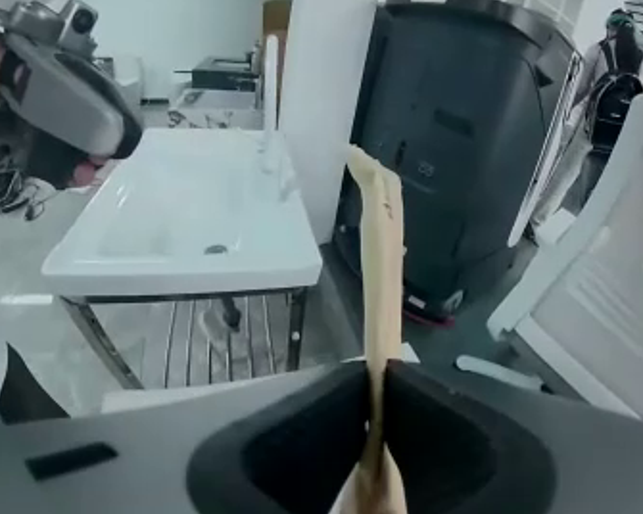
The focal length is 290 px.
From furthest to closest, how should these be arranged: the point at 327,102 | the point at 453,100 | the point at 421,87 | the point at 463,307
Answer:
the point at 463,307 > the point at 327,102 > the point at 421,87 > the point at 453,100

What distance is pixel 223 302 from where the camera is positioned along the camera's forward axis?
892 millimetres

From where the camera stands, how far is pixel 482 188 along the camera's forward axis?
2.296 ft

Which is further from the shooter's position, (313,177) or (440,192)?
(313,177)

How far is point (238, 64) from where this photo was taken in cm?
219.2

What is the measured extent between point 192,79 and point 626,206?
223.2cm

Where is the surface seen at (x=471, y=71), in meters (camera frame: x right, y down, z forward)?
(0.356, -0.455, 0.562)

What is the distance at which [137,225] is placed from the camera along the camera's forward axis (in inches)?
25.31

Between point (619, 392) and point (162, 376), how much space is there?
1.249m

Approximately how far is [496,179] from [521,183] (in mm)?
160

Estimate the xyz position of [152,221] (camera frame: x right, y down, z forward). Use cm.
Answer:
(-41.8, -7.9, 68.5)

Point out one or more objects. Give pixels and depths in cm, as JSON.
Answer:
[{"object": "dark cabinet", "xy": [467, 148], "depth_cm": 65.6}]

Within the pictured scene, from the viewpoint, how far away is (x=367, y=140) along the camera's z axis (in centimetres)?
97.2

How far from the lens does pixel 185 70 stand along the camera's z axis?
349.2cm

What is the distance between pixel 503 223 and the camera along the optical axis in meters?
0.855

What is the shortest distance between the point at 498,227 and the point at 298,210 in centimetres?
67.1

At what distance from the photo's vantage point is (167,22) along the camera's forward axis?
3.010 metres

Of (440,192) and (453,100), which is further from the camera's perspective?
(440,192)
